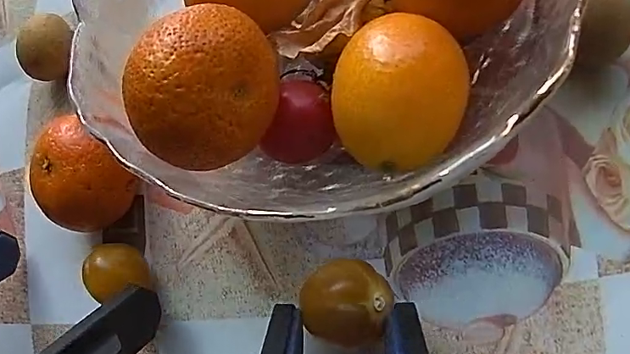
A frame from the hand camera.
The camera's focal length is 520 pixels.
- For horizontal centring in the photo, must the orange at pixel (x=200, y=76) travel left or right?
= right
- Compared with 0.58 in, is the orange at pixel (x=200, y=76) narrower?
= no
